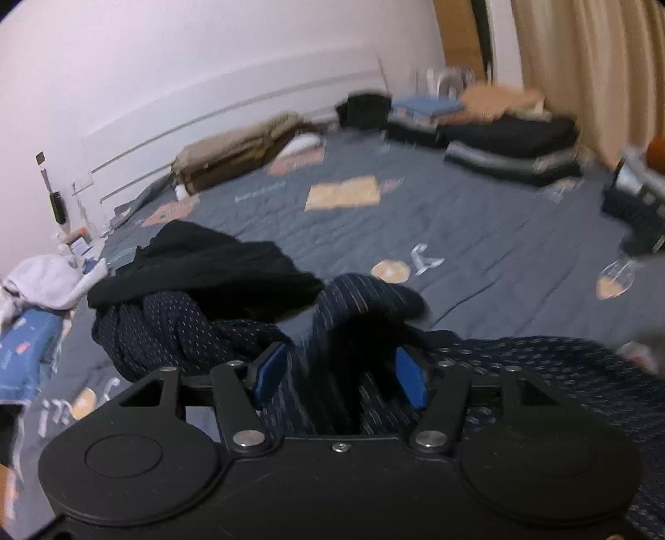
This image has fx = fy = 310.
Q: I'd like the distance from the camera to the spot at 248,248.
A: ~0.545 metres
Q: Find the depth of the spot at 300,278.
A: ~0.426 metres
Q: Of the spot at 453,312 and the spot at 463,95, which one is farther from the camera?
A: The spot at 463,95
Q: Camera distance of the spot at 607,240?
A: ~0.412 metres
